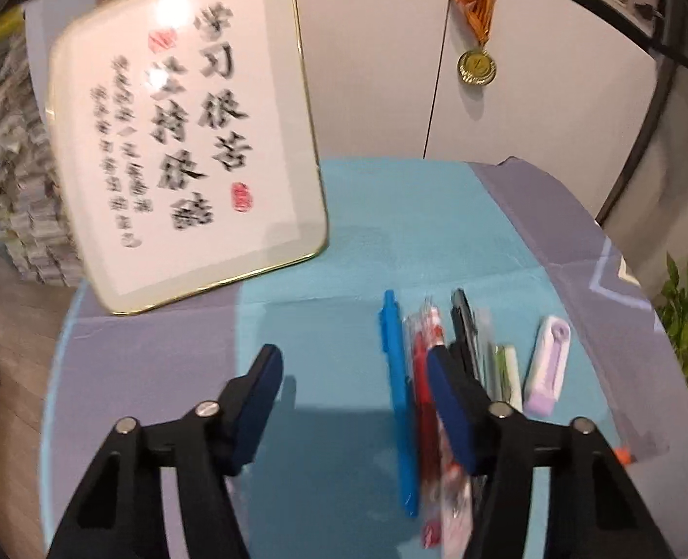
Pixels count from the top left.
lens-to-medal seen at (476, 66) distance = 0.346m
lens-to-worktop seen at (339, 230) distance = 0.247m
lens-to-lilac eraser-ish case seen at (551, 367) distance = 0.153m
